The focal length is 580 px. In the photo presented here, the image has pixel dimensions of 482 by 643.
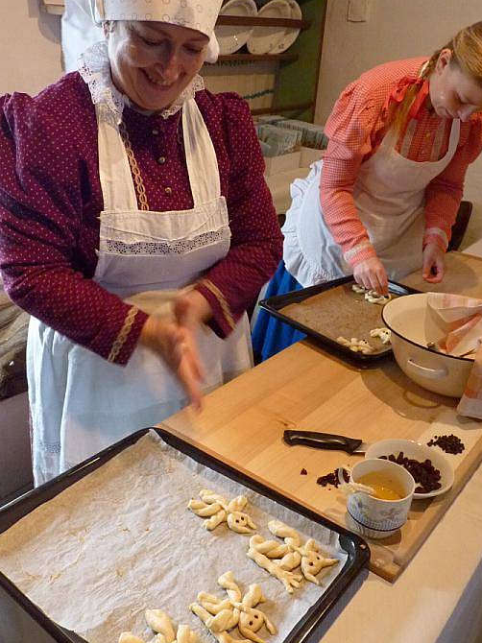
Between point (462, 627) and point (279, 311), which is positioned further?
point (279, 311)

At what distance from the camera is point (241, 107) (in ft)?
3.67

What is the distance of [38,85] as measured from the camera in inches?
68.5

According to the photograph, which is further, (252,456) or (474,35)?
(474,35)

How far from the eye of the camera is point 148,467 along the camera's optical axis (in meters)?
0.88

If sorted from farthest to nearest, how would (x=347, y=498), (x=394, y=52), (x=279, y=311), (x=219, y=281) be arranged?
(x=394, y=52) → (x=279, y=311) → (x=219, y=281) → (x=347, y=498)

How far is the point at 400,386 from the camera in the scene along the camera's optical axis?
114 cm

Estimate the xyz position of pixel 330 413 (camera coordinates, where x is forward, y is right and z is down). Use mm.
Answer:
(1042, 161, 164)

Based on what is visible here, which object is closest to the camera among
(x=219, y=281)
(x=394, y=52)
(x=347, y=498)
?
(x=347, y=498)

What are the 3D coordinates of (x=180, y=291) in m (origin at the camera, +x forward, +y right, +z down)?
(1.13, -0.12, -0.06)

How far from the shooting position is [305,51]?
3.09 m

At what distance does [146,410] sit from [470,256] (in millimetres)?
1188

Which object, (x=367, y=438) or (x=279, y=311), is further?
(x=279, y=311)

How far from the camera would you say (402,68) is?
4.65ft

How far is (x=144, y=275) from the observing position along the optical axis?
1074 millimetres

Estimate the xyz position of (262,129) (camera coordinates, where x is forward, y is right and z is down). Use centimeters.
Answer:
(286, 11, -94)

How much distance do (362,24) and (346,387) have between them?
2.40 metres

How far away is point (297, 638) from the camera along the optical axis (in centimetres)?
64

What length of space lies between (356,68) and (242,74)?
1.92 feet

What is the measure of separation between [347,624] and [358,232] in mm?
990

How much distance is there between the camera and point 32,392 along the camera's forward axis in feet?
4.02

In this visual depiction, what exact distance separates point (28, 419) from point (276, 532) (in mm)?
1196

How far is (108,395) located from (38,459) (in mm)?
243
